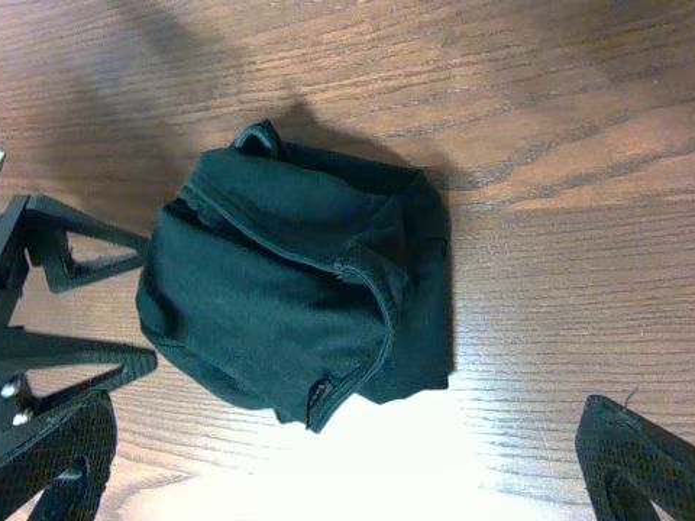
Prompt: From point (362, 70), how far is point (164, 388), in centimetres?
Response: 26.6 centimetres

Prompt: Please tell me whether point (18, 413) or point (164, 388) is farther from the camera.
Response: Point (164, 388)

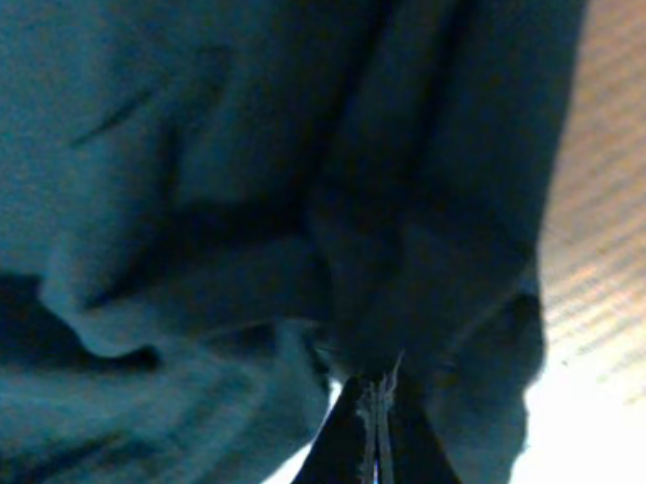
Prompt: From point (583, 456), how far is point (55, 297), in centimetres?
Response: 13.8 centimetres

